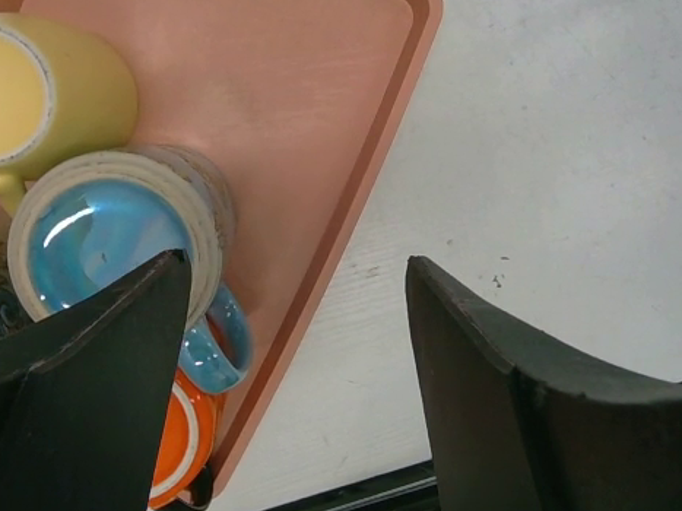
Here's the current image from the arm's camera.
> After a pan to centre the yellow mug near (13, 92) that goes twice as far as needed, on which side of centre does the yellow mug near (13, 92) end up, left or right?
right
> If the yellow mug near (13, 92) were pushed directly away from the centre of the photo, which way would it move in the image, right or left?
left
